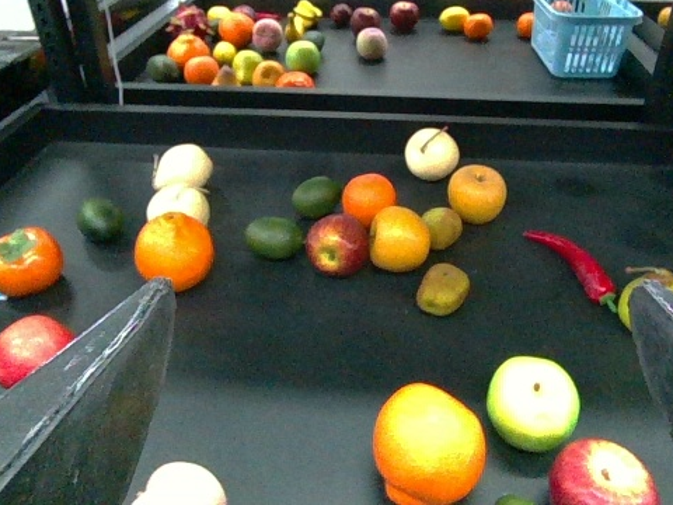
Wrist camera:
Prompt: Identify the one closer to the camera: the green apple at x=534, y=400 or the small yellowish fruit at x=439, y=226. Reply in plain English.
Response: Measured from the camera, the closer of the green apple at x=534, y=400 and the small yellowish fruit at x=439, y=226 is the green apple.

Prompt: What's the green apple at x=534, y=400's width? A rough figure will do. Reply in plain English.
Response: A gripper closing on the green apple at x=534, y=400 needs an opening of about 0.08 meters.

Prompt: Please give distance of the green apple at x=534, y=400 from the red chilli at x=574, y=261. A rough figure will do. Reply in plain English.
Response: The red chilli at x=574, y=261 lies at a distance from the green apple at x=534, y=400 of about 0.28 meters.

